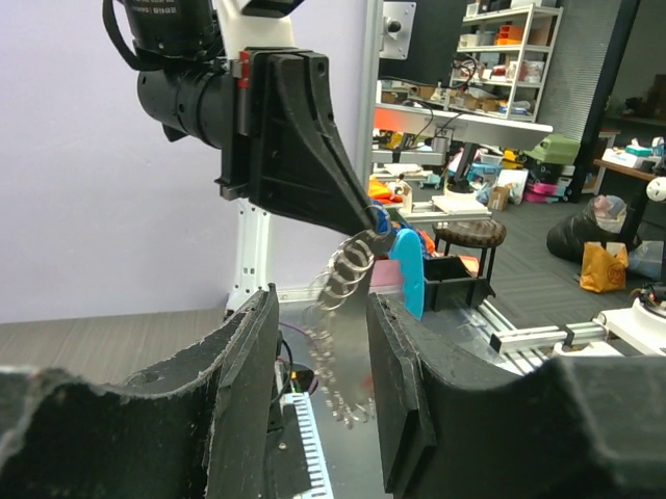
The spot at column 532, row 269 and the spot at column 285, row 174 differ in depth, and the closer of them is the spot at column 285, row 174.
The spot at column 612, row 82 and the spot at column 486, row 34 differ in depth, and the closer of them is the spot at column 612, row 82.
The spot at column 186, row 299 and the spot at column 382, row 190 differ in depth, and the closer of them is the spot at column 186, row 299.
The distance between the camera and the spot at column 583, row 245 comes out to 10 feet.
